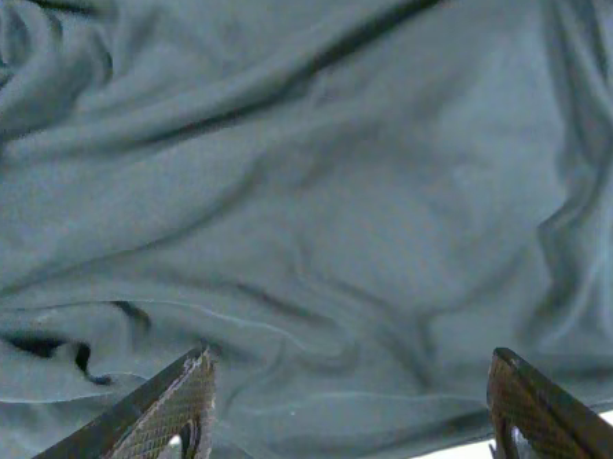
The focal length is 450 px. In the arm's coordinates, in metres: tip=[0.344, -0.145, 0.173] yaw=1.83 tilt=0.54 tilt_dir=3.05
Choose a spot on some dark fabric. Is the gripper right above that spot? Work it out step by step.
Dark fabric: pixel (352, 171)
Where the gripper would land: (293, 279)
Gap right in the image ~ 0.035 m
Gap up in the image ~ 0.068 m
Image right, in the arm's axes = (cos(yaw), sin(yaw)) = (cos(1.83), sin(1.83)) = (-0.256, 0.967)
Image up, in the arm's axes = (-sin(yaw), cos(yaw)) = (-0.967, -0.256)
Move = gap right * image right + gap up * image up = 0.035 * (-0.256, 0.967) + 0.068 * (-0.967, -0.256) = (-0.075, 0.016) m
New position = tip + move = (0.344, -0.145) + (-0.075, 0.016) = (0.269, -0.129) m
Length of the move = sqrt((-0.075)**2 + 0.016**2) = 0.077 m
Lined up (within 0.02 m)? 0.077 >= 0.02, so no
